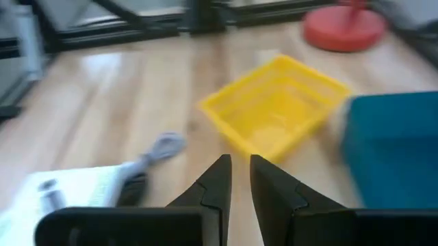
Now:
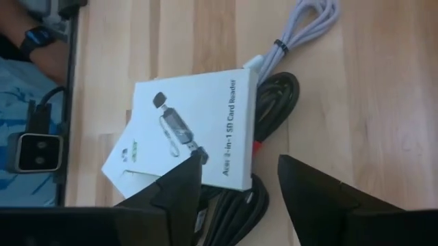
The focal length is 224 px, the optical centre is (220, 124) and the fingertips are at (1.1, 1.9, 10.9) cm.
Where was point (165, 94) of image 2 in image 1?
[57, 180]
